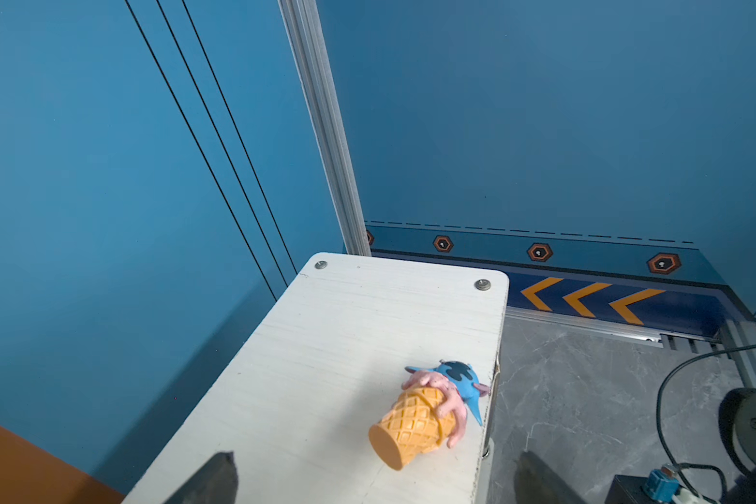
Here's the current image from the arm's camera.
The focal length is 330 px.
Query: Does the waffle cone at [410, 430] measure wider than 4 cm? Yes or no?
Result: No
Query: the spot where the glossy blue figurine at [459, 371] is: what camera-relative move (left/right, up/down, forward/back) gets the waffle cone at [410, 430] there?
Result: 3.0 cm right / 1.8 cm up / 3.0 cm forward
